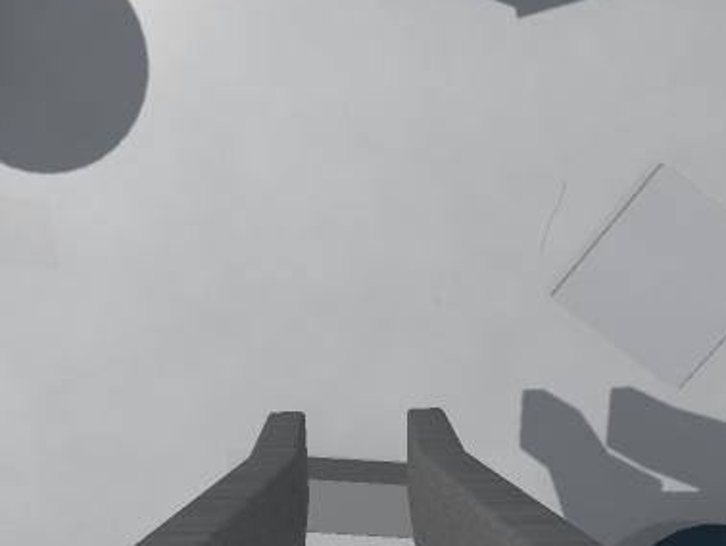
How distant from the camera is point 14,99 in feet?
0.779

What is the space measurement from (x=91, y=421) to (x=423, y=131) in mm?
159

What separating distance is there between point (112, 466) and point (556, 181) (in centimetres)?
18.9

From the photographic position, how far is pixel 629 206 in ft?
0.796

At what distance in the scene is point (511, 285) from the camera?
0.829ft

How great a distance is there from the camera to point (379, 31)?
0.232m

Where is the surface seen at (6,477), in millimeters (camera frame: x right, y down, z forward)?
(-134, 77, 273)

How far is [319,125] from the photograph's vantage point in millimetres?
239

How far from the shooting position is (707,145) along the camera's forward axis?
0.789 feet

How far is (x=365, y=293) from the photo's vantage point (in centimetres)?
25.4

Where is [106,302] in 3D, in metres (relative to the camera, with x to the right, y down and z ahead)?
(-0.090, 0.010, 0.255)

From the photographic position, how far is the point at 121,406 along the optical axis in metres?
0.265

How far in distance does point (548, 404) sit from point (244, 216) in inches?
4.96
